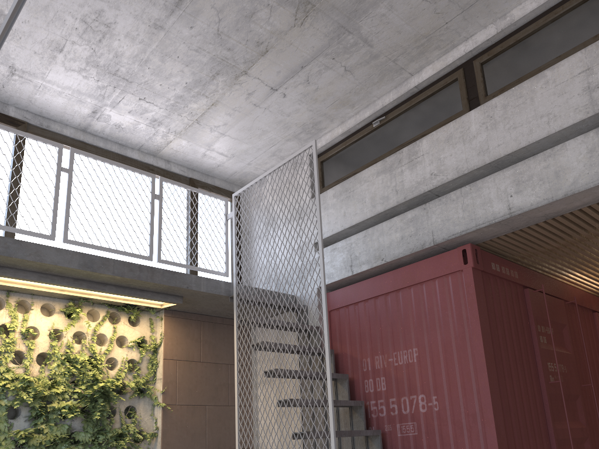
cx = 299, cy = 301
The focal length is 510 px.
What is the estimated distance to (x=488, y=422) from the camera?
13.9 feet

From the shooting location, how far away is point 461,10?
4515 millimetres

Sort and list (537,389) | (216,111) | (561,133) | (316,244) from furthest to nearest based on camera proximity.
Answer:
(316,244)
(216,111)
(537,389)
(561,133)

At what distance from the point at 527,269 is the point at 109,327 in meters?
4.52

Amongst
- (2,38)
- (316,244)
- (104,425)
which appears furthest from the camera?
(316,244)

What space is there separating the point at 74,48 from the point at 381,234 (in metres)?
3.40

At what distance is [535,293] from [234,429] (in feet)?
12.1

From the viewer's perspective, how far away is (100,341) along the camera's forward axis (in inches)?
224

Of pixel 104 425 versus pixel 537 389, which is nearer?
pixel 537 389

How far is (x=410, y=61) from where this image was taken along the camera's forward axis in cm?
508

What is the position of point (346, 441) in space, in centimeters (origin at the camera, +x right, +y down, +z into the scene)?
(48, 144, 527)

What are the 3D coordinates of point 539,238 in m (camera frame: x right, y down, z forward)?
(2.26, -0.59, 4.84)

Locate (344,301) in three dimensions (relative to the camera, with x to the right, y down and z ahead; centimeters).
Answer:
(50, 0, 570)

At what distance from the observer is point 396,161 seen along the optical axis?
5.30 m

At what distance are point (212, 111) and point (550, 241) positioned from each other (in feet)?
12.4

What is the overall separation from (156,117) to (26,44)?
1.42 meters

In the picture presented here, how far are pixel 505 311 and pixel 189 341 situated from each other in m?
3.45

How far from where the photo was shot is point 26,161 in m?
5.43

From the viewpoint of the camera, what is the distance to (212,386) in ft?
19.9

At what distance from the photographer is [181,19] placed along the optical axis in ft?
14.6

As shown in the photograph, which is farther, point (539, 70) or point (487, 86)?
point (487, 86)

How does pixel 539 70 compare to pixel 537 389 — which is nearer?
pixel 539 70

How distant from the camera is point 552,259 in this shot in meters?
5.36
